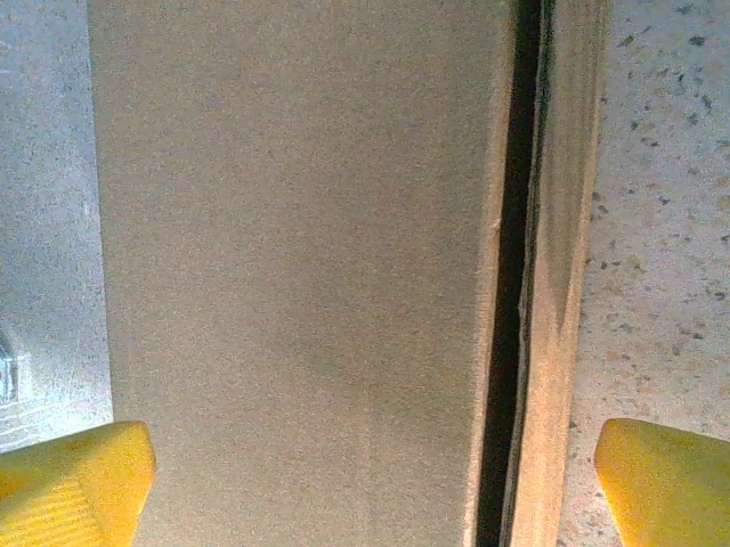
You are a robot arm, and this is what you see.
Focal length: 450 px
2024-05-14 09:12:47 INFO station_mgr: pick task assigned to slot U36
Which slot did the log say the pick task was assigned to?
The pick task was assigned to slot U36.
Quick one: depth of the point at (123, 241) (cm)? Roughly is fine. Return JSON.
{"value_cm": 17}
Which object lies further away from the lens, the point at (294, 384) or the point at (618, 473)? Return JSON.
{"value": "point at (294, 384)"}
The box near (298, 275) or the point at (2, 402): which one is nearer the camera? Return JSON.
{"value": "box near (298, 275)"}
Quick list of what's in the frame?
Cardboard box, speckled surface, grey surface, two yellow gripper fingers
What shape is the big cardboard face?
Rectangular
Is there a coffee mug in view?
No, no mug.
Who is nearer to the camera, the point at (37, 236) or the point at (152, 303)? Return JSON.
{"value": "point at (152, 303)"}
